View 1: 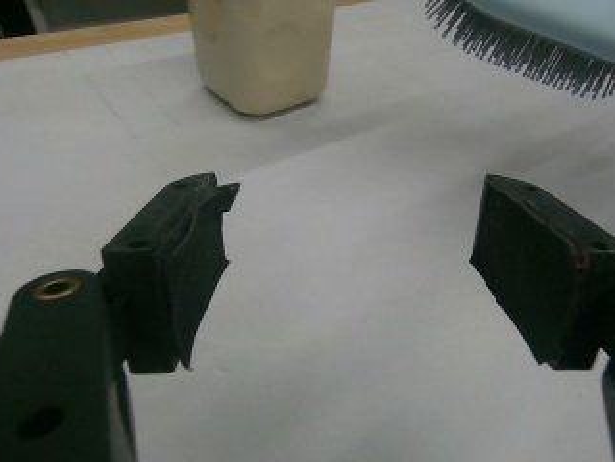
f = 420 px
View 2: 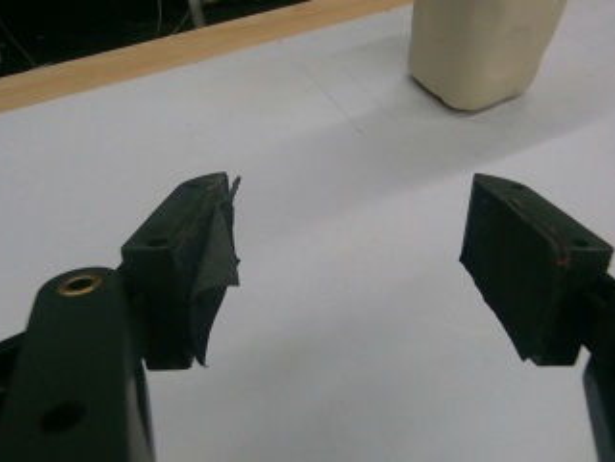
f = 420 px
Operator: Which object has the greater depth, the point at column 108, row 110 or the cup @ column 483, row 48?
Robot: point at column 108, row 110
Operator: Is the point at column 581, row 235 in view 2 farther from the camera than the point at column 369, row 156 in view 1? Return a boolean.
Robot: False
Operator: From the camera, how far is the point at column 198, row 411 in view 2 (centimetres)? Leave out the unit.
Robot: 19.2
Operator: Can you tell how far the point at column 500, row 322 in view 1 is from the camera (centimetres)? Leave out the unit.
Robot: 19.4
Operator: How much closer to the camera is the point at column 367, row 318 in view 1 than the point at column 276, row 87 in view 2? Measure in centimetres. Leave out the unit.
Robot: 15.5
